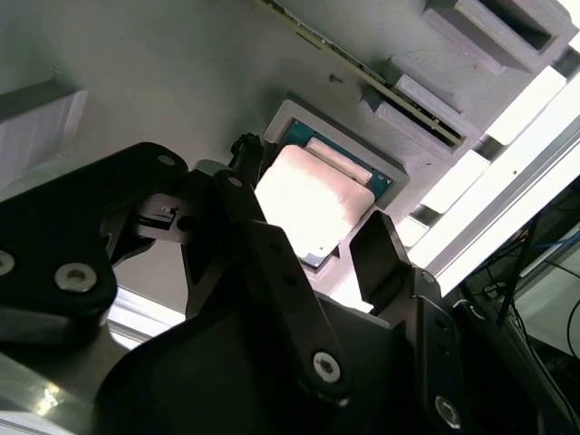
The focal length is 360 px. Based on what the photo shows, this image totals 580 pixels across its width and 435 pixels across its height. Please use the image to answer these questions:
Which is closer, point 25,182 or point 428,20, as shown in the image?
point 428,20

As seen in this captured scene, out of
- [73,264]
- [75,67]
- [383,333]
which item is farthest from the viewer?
[75,67]

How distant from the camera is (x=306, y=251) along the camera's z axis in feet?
0.517

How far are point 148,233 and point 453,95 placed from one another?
0.391 ft

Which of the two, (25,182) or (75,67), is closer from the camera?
(75,67)

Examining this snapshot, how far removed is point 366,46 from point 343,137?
3.3 centimetres

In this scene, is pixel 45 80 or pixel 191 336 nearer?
pixel 191 336

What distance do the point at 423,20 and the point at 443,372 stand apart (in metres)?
0.112

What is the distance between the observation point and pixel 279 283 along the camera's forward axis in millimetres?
79

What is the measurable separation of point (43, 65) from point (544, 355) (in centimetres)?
171.5

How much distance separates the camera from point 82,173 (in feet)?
0.283

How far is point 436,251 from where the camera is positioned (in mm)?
182

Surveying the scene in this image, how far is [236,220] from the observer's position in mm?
96

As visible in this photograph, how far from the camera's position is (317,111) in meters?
0.139

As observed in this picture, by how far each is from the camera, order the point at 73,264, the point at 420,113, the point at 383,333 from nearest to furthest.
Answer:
the point at 73,264, the point at 383,333, the point at 420,113

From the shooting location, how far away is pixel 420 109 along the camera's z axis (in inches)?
4.62

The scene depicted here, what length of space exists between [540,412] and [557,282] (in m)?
1.257

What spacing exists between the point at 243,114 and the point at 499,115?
0.100 meters

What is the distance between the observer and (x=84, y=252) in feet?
0.223

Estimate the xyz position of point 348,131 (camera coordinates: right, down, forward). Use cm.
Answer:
(2.3, -3.2, 14.0)

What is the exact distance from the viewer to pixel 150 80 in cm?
13.7

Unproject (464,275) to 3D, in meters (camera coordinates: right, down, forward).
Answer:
(0.092, 0.032, 0.187)

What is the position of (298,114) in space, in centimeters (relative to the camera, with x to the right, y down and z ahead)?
(0.4, -3.6, 13.0)
